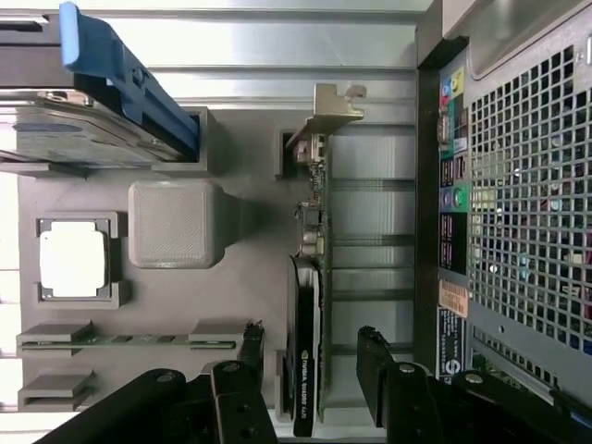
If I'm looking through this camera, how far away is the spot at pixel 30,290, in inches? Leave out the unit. 9.8
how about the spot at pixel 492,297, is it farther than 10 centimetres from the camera Yep
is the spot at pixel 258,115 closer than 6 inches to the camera Nope
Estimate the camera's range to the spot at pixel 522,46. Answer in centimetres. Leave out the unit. 15.7
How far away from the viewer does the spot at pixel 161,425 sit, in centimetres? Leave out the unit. 8.8
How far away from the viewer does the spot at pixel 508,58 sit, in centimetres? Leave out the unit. 16.6
